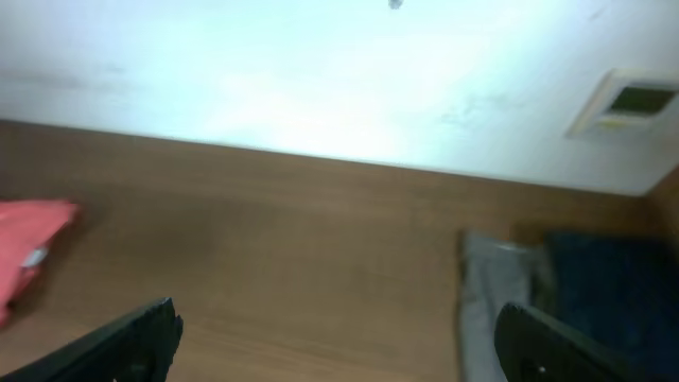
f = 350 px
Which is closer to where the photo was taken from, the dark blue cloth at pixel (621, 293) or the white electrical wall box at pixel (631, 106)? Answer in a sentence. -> Comparing how far the dark blue cloth at pixel (621, 293) and the white electrical wall box at pixel (631, 106) are from the camera, the nearer is the dark blue cloth.
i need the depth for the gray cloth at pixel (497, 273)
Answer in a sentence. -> The z-distance from the camera to the gray cloth at pixel (497, 273) is 562 mm.
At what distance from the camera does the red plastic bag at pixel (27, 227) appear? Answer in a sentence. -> The depth of the red plastic bag at pixel (27, 227) is 577 mm.
